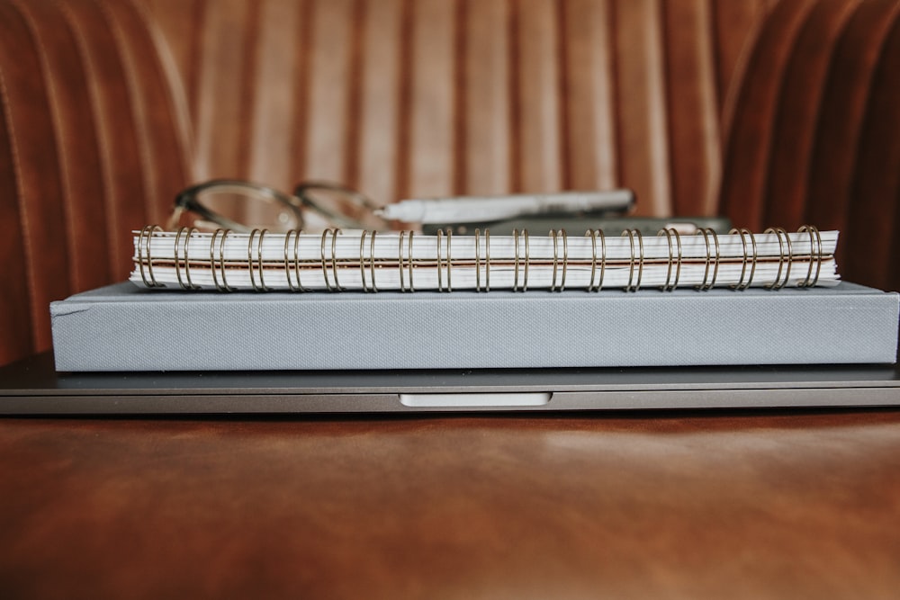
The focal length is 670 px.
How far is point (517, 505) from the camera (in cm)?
13.9
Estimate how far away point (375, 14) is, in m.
0.382
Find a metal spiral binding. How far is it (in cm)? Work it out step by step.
Location: (672, 259)
Opposite edges: (671, 291), (672, 228)
Size in the image = sqrt((672 - 671)^2 + (291 - 228)^2) = 63 px
Actual size: about 1.7 cm
Depth = focal length * actual size / size in the image = 670 * 1.7 / 63 = 18.1 cm
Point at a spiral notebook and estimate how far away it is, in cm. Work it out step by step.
Location: (481, 259)
Opposite edges: (136, 259), (832, 259)
Size in the image = 832 - 136 = 696 px
Actual size: about 18.4 cm
Depth = focal length * actual size / size in the image = 670 * 18.4 / 696 = 17.7 cm
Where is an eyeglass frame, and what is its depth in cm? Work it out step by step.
Location: (273, 194)
Opposite edges: (175, 201), (375, 205)
Size in the image = sqrt((375 - 175)^2 + (205 - 201)^2) = 200 px
Actual size: about 8.8 cm
Depth = focal length * actual size / size in the image = 670 * 8.8 / 200 = 29.5 cm
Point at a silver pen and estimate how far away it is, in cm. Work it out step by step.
Location: (506, 207)
Opposite edges: (376, 212), (634, 200)
Size in the image = sqrt((634 - 376)^2 + (212 - 200)^2) = 258 px
Actual size: about 9.0 cm
Depth = focal length * actual size / size in the image = 670 * 9.0 / 258 = 23.4 cm
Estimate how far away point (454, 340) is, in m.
0.176
